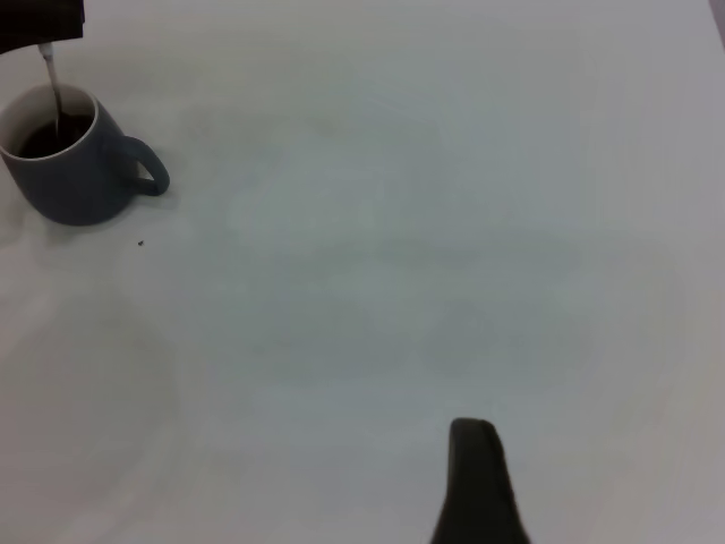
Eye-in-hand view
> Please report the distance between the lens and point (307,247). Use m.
0.573 meters
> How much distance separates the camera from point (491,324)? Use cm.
53.2 centimeters
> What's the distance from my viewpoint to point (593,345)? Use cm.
52.0 centimeters
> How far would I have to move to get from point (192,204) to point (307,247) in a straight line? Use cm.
11.2 centimeters
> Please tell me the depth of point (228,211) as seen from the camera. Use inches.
23.4 inches
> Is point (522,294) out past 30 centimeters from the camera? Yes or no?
yes
